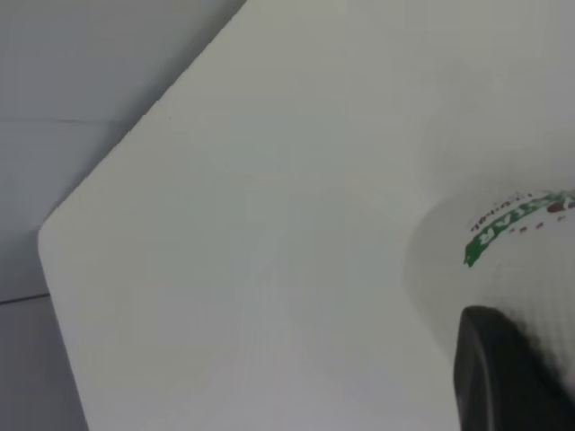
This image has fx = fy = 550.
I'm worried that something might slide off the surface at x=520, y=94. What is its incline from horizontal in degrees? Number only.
0

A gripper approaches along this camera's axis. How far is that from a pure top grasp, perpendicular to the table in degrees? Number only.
41

